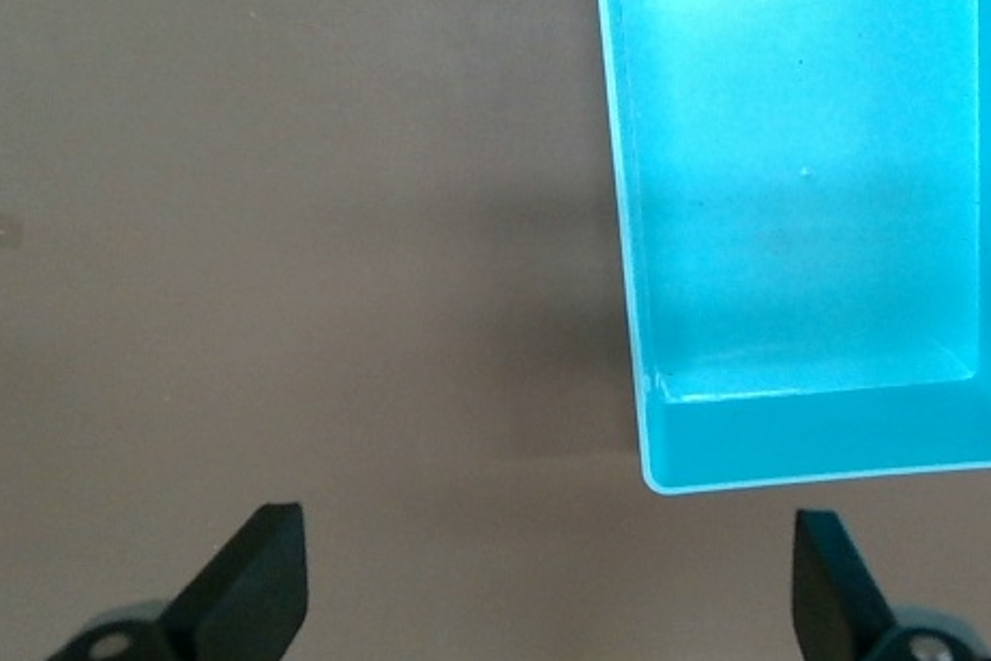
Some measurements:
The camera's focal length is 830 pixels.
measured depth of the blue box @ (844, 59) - 517 millimeters
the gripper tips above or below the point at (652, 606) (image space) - above
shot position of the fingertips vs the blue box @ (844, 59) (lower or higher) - lower
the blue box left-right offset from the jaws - 159 millimeters right
